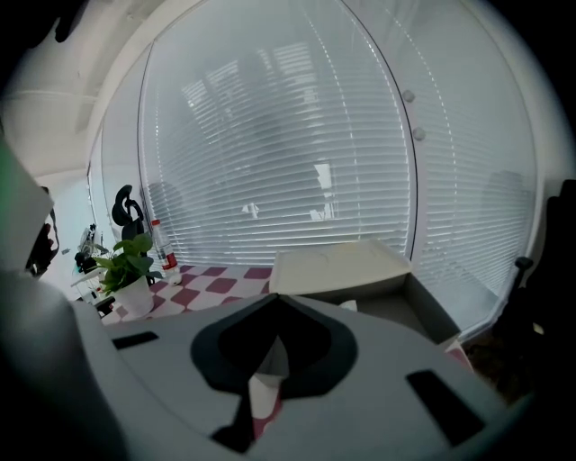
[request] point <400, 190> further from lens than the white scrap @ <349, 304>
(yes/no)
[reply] yes
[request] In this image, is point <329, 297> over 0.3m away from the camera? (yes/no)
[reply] no
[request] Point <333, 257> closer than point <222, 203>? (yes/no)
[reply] yes
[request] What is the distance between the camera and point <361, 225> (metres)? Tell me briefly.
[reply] 0.345m.
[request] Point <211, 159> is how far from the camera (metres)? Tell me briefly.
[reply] Approximately 0.393m.
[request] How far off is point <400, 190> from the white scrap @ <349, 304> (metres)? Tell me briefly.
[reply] The distance is about 0.320m.
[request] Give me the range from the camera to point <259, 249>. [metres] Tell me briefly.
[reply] It's about 0.445m away.
